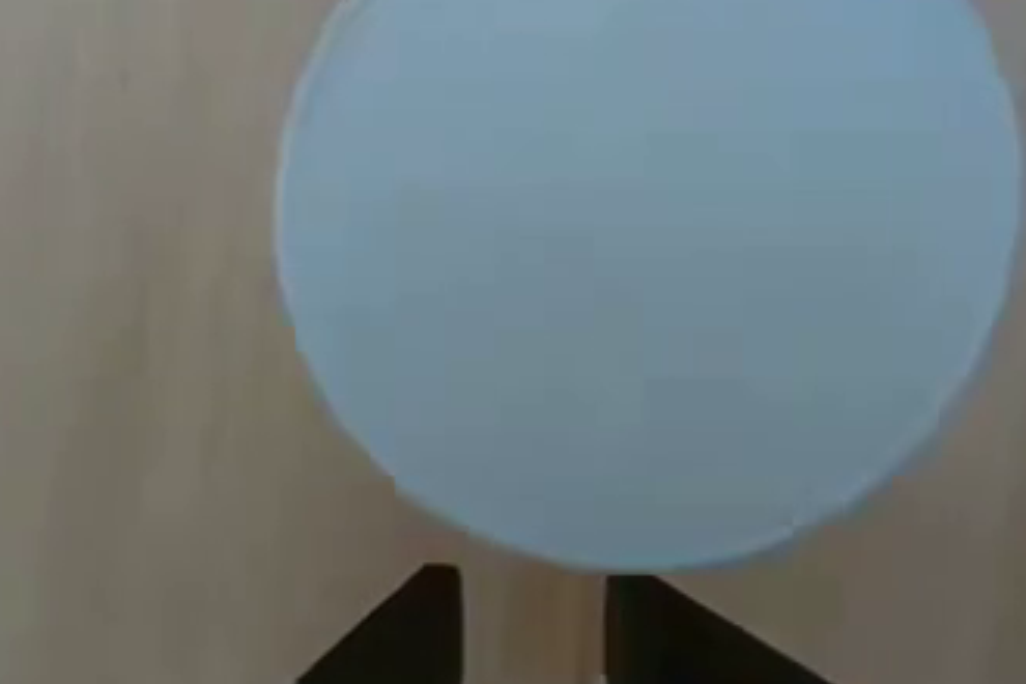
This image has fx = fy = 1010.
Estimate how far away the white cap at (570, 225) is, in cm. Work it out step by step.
Actual size ≈ 4.9 cm
Opposite edges: (278, 225), (1018, 225)
Size in the image = 1018 - 278 = 740 px
Distance from the camera = focal length × actual size / size in the image = 1010 × 4.9 / 740 = 6.7 cm
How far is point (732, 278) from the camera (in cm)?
6.5
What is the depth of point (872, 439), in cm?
6.6
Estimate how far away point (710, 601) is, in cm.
13.3
